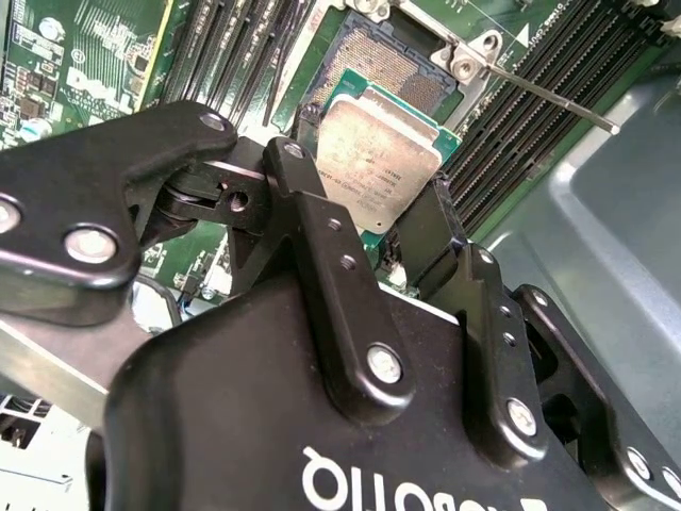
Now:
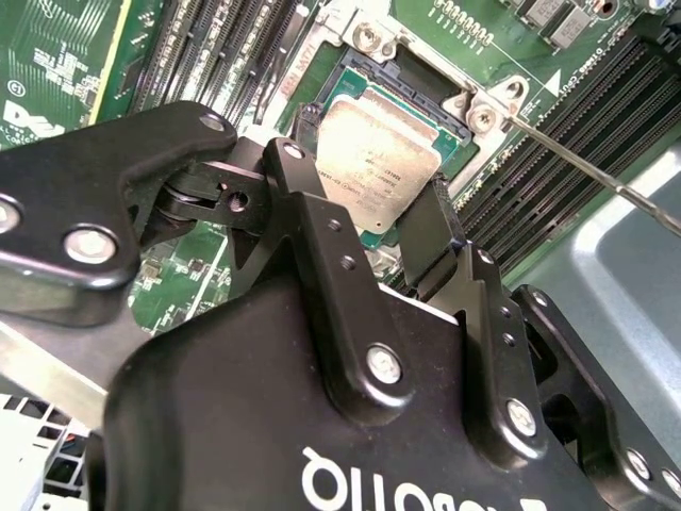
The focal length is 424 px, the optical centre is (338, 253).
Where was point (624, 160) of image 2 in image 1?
[589, 99]
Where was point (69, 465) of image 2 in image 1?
hidden
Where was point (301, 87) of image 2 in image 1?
[312, 47]
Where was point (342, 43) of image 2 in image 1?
[345, 6]
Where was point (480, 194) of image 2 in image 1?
[466, 137]
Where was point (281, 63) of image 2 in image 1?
[296, 25]
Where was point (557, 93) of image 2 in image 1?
[527, 44]
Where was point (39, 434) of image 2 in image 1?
hidden
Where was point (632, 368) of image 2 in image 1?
[596, 270]
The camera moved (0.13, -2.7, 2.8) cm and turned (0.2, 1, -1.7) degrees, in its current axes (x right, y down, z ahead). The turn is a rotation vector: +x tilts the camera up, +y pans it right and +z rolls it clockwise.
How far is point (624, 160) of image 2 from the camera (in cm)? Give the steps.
Same point in image 1: (589, 99)
Lens distortion: small
With the camera's turn undone = (589, 99) rotated by (-0.2, -1, 1.7) degrees = (583, 110)
Shift in y = 110 - 160 = -50 px
Pixels from centre = 110 - 253 = -143 px
Depth = (focal length · move down - pixels from centre · move ahead) / shift = (424 · (-2.7) - (-143) · 2.8) / (-50) = (-1144.8 - (-400.4)) / (-50) = -744.4 / (-50) = 14.9 cm
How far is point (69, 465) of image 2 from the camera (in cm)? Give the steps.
Same point in image 1: hidden, so can't triangulate
Estimated depth ≈ 20.6 cm
